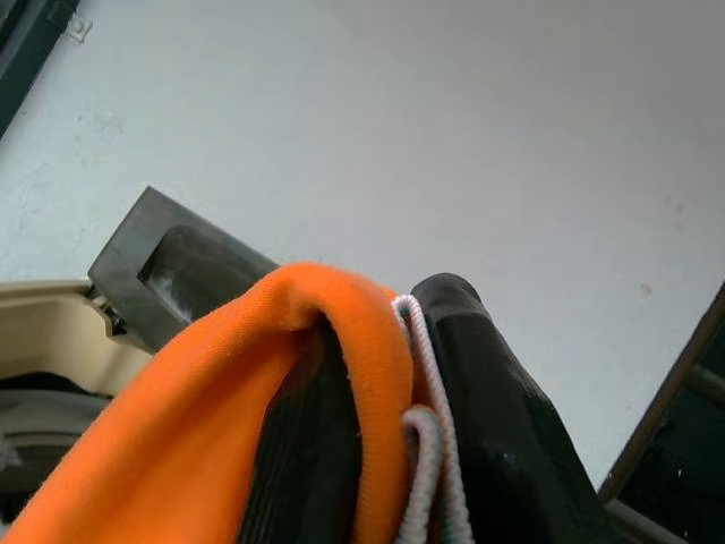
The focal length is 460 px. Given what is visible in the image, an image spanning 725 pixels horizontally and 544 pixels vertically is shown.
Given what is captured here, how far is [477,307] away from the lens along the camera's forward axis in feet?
0.26

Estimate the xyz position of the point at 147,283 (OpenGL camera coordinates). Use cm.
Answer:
(-25.1, -2.4, -53.5)

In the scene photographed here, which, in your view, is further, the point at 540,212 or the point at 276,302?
the point at 540,212

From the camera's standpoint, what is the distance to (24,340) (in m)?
0.49

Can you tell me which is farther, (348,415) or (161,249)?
(161,249)

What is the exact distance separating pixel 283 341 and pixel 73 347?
56.0 centimetres

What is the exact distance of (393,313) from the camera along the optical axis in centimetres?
6.9

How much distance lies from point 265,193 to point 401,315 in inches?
23.69

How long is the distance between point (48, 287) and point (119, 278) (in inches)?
2.82

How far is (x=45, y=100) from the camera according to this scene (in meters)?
0.79

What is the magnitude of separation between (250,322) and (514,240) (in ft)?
1.73

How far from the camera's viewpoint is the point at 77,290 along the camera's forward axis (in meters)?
0.53

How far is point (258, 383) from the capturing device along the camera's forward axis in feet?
0.26

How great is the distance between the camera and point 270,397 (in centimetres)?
7.9

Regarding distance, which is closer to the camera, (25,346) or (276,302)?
(276,302)

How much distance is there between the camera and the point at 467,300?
0.08 m

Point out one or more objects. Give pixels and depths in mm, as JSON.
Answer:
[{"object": "white drawstring", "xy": [425, 455], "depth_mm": 58}]

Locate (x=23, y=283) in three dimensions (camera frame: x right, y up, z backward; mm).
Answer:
(-348, -21, -468)
